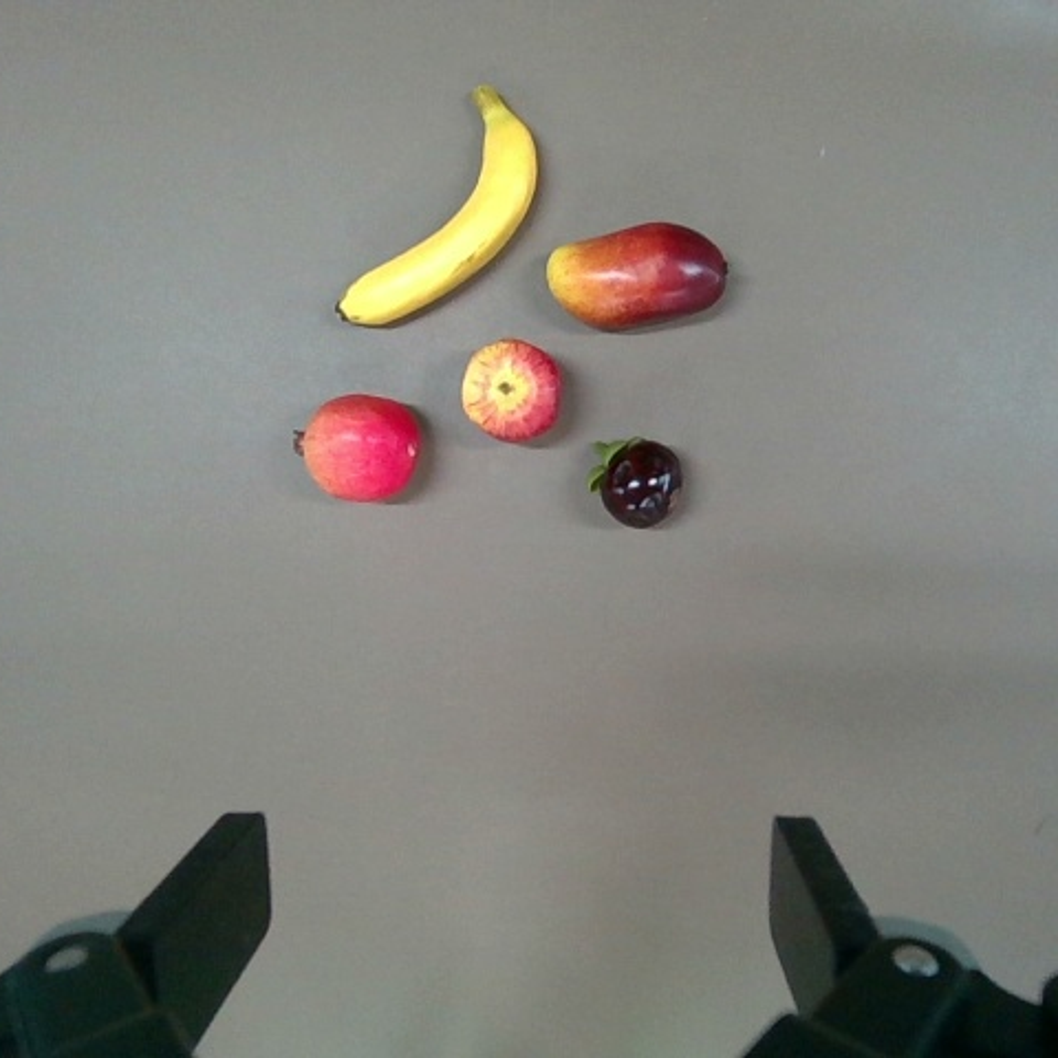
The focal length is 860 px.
What depth does the camera see the dark fruit seen at [638, 479] at, in millimeters? No need to be exact. Reply in plain English.
It's about 585 mm away.
How wide should I open the fingers to get around the dark fruit seen at [638, 479], in millimeters? No need to be exact. Reply in plain English.
Maybe 68 mm.
Find the distance between the banana and the camera. Use millimeters. No need to be exact. Reply in plain English.
I'd say 593 mm.
Can the hand, opened 30 mm, get around the small round red-yellow apple seen at [510, 375]? Return a boolean.
false
